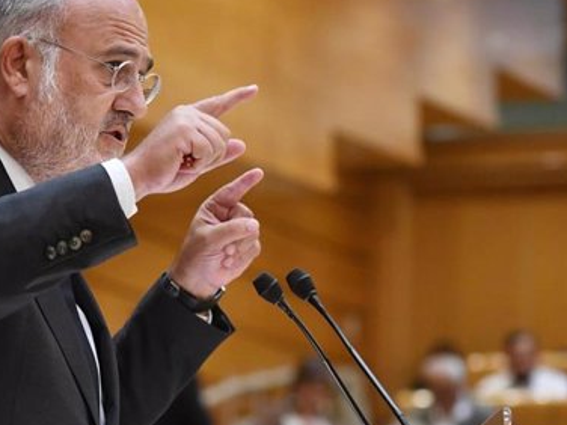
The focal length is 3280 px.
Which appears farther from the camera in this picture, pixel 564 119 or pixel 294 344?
pixel 564 119

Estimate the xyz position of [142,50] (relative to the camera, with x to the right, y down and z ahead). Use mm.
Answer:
(-131, -151, 3048)

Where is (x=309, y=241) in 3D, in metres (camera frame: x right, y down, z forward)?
(0.12, 0.14, 15.24)

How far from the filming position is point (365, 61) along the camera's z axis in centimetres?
1155

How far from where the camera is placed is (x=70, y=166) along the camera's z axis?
118 inches

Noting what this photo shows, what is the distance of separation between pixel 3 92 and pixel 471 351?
15.2 m

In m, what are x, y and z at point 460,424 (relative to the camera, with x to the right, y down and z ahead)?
(0.63, 0.75, 11.61)

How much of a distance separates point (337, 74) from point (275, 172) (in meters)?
1.13

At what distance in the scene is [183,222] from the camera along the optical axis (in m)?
9.57

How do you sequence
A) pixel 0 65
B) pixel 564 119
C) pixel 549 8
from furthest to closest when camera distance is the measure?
pixel 564 119 > pixel 549 8 > pixel 0 65

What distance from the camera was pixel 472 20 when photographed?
11.2 m

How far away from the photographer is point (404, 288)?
695 inches

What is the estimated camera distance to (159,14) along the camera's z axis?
8.26 metres

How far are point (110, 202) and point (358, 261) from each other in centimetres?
1453

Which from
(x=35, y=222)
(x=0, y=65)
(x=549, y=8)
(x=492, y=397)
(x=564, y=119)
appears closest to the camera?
(x=35, y=222)

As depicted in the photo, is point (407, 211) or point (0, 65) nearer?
point (0, 65)

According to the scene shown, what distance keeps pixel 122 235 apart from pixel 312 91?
8078 millimetres

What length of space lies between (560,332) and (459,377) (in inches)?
221

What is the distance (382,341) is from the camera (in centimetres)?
1719

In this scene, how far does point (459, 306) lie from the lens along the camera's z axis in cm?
1818

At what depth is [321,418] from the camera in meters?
11.4

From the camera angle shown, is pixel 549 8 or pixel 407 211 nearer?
pixel 549 8

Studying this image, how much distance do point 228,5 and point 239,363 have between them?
4.10 m
